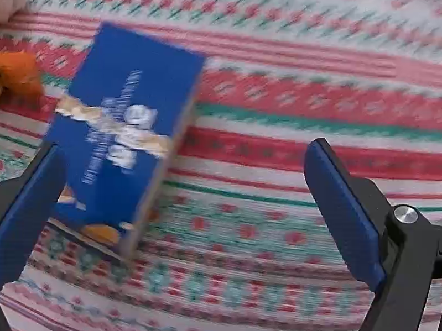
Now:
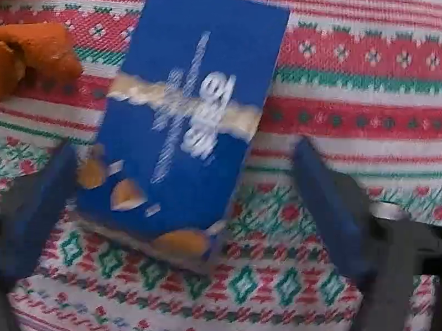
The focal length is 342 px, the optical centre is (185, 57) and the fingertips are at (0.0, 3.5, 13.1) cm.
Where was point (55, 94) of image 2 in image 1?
[24, 109]
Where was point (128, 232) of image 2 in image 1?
[64, 220]
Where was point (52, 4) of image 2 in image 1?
[29, 36]
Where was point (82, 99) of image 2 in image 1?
[43, 115]
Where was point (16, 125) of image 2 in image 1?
out of view
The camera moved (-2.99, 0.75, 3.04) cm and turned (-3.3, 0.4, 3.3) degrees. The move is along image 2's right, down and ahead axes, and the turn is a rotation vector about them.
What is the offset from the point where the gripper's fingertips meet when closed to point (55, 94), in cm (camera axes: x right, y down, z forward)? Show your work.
In image 1: (24, 109)
Lens distortion: too large to triangulate
Estimated depth ≈ 13.8 cm
Right of the camera ≈ -5.6 cm
Down from the camera ≈ 1.6 cm
From the fingertips = (right, down, depth) - fingertips = (-5.6, 1.6, 13.8) - (0.0, 3.5, 13.1) = (-5.6, -1.9, 0.7) cm
Would closing now pinch that exact spot? no
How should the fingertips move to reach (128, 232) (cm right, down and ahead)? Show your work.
In image 1: (64, 220)
Lens distortion: too large to triangulate
Estimated depth ≈ 10.2 cm
Right of the camera ≈ -1.9 cm
Down from the camera ≈ 5.8 cm
From the fingertips = (right, down, depth) - fingertips = (-1.9, 5.8, 10.2) - (0.0, 3.5, 13.1) = (-1.9, 2.3, -2.9) cm
Would closing now pinch that exact spot? maybe
